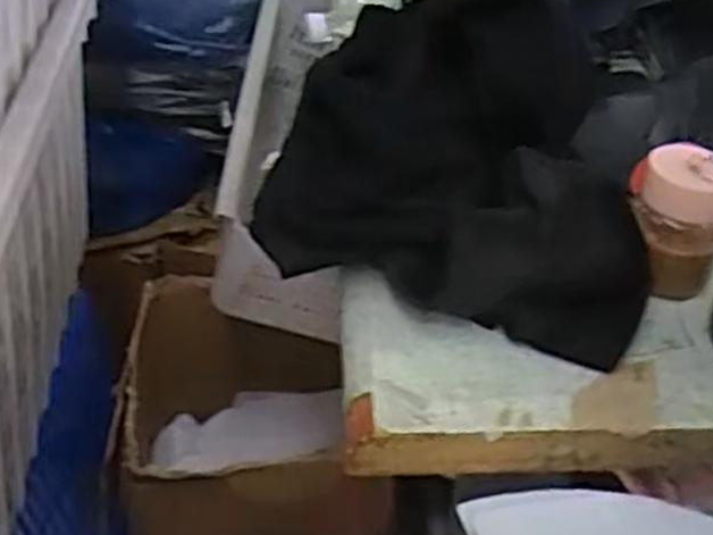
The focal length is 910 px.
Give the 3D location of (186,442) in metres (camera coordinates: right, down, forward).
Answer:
(-0.223, 0.231, 1.286)

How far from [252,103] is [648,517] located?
91.5cm

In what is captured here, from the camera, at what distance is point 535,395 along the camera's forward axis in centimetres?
60.5

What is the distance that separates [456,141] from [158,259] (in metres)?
0.717

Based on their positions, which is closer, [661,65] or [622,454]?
[622,454]

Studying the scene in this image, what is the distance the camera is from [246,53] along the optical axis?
1.281m

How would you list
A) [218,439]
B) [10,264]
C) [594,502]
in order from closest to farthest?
1. [594,502]
2. [10,264]
3. [218,439]

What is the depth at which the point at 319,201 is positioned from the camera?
2.124 ft

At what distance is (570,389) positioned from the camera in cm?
61.0

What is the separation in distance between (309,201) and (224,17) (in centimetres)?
69.8

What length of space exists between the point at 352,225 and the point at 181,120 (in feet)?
2.403

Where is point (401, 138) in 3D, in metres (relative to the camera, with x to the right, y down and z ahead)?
(0.033, -0.095, 0.667)

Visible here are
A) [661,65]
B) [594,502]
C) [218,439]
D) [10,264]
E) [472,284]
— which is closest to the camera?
[594,502]

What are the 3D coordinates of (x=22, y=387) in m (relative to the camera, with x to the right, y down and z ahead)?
(-0.295, 0.105, 0.871)

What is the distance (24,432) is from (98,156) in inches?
21.76

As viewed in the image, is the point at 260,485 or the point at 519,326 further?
the point at 260,485

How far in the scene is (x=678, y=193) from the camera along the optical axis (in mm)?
653

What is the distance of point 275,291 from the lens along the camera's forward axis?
1.025 metres

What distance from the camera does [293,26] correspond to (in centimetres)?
127.6

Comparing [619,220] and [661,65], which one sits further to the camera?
[661,65]

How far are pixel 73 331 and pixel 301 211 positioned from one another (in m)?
0.572

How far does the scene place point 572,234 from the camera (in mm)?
624

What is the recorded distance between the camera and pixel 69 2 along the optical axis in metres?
0.934
